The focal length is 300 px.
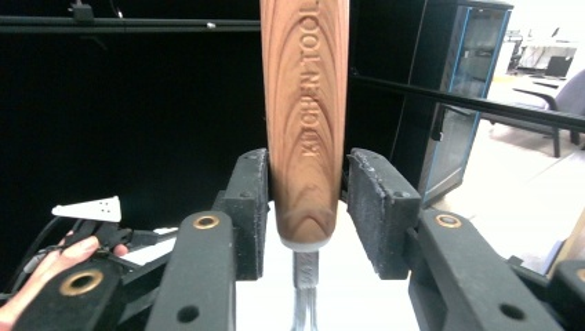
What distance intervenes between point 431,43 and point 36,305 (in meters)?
1.491

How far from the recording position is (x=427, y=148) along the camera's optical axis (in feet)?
4.921

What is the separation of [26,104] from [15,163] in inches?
7.25

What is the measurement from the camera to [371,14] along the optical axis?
1.327 m

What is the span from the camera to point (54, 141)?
0.925m

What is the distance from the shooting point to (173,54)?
1.037 metres

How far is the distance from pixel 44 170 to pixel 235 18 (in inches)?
32.67

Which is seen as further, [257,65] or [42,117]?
[257,65]

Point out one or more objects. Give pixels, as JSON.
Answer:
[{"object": "wooden-handled wire whisk", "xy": [306, 109]}]

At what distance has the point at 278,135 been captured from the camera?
3.61 inches

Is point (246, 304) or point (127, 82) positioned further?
point (127, 82)

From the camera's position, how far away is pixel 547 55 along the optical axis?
454.2 centimetres

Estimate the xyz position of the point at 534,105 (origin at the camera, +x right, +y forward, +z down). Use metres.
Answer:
(2.151, 2.637, -0.529)

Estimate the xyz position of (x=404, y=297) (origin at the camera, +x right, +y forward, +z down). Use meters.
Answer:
(0.168, 0.443, 0.196)

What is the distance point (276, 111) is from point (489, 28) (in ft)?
6.189

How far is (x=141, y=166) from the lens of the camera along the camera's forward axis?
3.623ft

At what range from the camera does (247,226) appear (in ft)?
0.245

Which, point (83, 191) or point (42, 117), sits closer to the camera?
point (42, 117)
